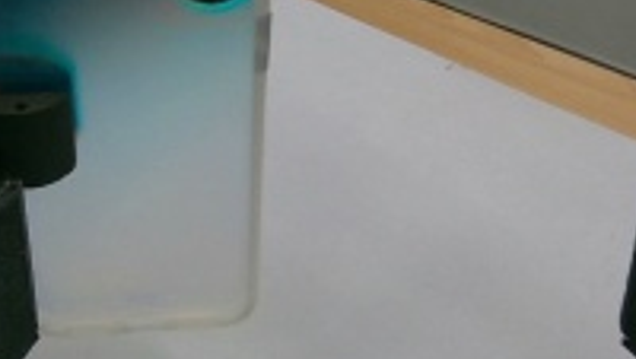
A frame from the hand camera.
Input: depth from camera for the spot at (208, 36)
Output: 16.6 cm.
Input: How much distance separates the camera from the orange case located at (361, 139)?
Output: I don't see the orange case anywhere in the frame.
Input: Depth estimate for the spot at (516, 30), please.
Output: 166.1 cm.
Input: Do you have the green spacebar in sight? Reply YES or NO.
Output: NO.
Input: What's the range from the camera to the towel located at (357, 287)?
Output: I can't see the towel here.
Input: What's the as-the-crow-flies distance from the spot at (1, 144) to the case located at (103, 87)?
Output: 2.8 cm.
